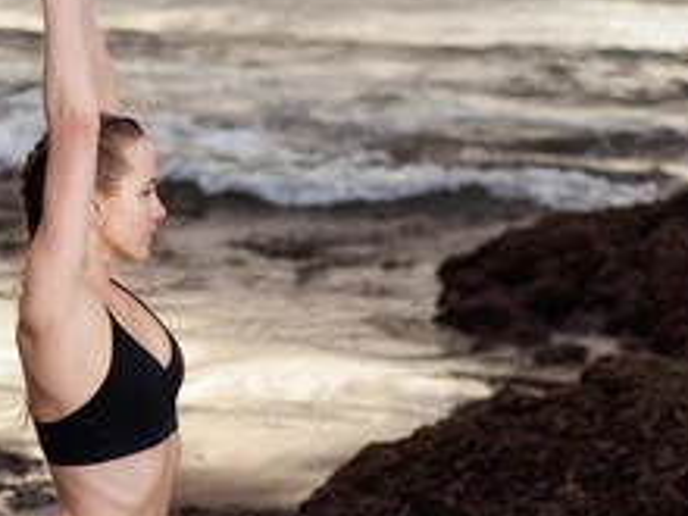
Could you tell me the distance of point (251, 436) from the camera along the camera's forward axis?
882 centimetres

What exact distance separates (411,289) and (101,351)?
911 centimetres

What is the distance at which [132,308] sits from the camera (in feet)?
13.8

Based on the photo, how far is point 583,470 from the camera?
7.55 m

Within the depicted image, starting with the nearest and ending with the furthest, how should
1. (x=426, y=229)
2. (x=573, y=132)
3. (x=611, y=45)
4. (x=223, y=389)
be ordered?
(x=223, y=389) → (x=426, y=229) → (x=573, y=132) → (x=611, y=45)

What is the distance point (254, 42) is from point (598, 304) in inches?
587

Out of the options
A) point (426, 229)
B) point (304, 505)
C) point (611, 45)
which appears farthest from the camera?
point (611, 45)

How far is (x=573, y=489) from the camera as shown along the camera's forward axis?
24.5 ft

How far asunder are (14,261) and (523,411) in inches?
238

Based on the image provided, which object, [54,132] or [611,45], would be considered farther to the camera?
[611,45]

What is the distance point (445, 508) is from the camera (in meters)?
7.58

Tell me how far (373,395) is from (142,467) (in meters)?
5.81

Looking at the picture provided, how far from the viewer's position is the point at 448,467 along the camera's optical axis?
25.4 ft

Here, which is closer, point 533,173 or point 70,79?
point 70,79

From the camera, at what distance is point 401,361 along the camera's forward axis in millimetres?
10901

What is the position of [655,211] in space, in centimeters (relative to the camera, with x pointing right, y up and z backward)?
(159, 24, -1193)

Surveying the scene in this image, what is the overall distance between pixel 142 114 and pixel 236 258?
280 inches

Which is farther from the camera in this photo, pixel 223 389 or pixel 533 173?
pixel 533 173

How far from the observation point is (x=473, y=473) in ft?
25.2

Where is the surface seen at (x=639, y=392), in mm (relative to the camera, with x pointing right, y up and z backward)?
(995, -456, -7798)

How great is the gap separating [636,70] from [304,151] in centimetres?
638

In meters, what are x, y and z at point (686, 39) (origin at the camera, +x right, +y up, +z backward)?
(3.87, 2.47, -26.51)

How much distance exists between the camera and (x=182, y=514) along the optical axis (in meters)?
7.73
